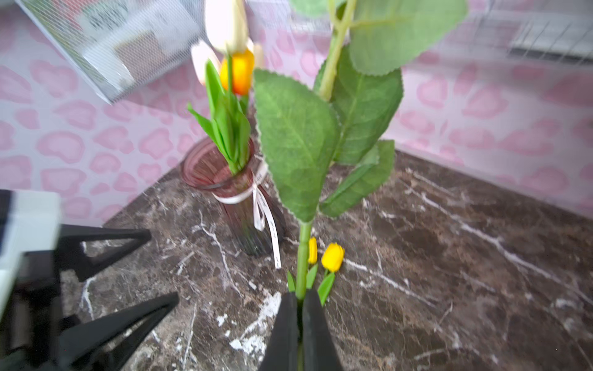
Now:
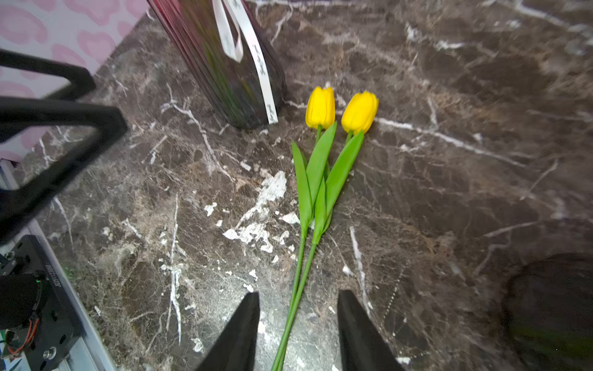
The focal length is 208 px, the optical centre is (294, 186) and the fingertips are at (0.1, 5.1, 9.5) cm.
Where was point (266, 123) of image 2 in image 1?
[270, 253]
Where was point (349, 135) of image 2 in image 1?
[326, 270]
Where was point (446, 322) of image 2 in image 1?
out of view
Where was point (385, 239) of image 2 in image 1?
[350, 356]
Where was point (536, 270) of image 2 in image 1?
out of view
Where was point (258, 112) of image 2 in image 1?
[266, 248]
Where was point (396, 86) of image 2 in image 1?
[356, 237]
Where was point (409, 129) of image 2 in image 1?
[365, 270]
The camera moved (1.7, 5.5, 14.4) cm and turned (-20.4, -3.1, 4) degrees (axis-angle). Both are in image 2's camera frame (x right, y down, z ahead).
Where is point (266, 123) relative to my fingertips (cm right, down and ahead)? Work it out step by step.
Same point in image 1: (270, 253)
Lens distortion: small, but non-square pixels can throw off triangulation
Depth ≈ 28.2 cm
Right of the camera ≈ -3.8 cm
Down from the camera ≈ -8.0 cm
From the fingertips = (right, down, depth) − fingertips = (-3.8, -8.0, 28.2) − (0.1, 5.1, 9.5) = (-3.9, -13.1, 18.7) cm
Between the fingers? no
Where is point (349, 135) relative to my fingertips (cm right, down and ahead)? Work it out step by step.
Same point in image 1: (326, 270)
Lens distortion: small, but non-square pixels can throw off triangulation
Depth ≈ 24.2 cm
Right of the camera ≈ 6.4 cm
Down from the camera ≈ -5.5 cm
From the fingertips = (right, down, depth) − fingertips = (6.4, -5.5, 24.2) − (0.1, 5.1, 9.5) = (6.3, -10.6, 14.7) cm
Between the fingers? no
